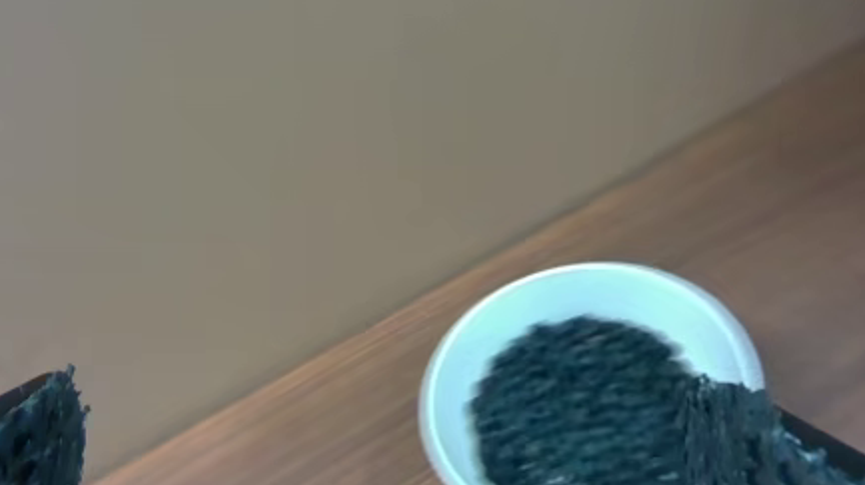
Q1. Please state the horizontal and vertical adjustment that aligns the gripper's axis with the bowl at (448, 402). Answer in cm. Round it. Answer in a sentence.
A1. To line the gripper up with the bowl at (448, 402) in its own frame, it should move 3 centimeters to the right and 21 centimeters down.

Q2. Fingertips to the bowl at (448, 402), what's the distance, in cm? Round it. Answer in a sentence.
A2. The bowl at (448, 402) is located 30 centimeters from the end effector's fingertips.

